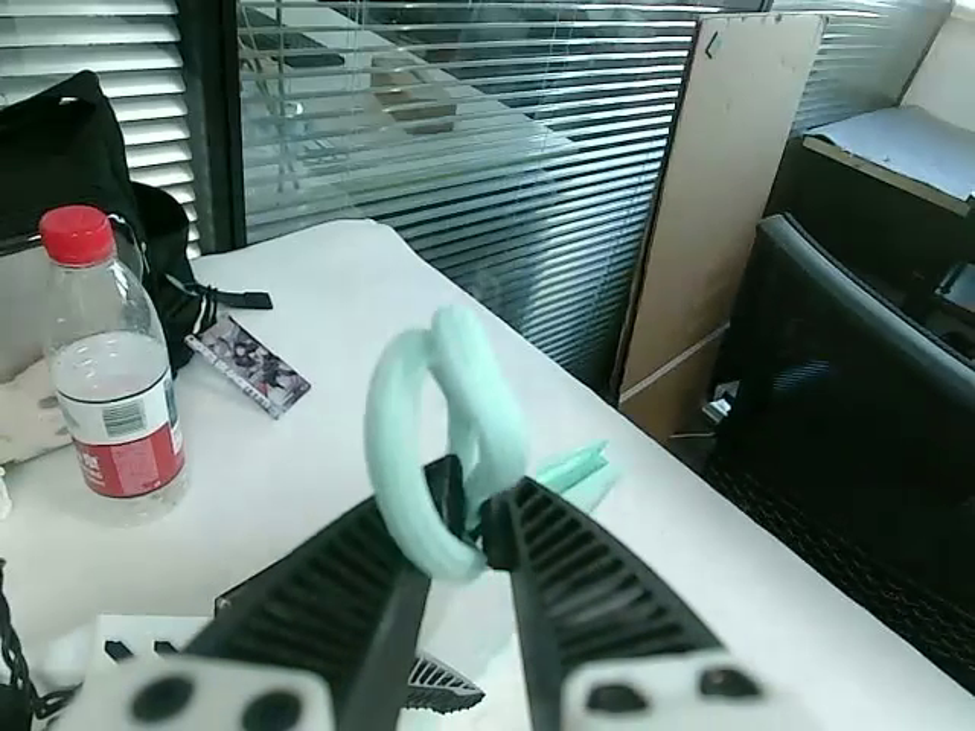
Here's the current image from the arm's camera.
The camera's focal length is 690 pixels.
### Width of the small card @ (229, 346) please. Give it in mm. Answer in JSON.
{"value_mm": 38}

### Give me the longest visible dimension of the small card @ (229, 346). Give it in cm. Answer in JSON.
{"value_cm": 9.6}

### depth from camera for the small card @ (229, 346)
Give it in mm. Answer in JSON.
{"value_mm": 575}

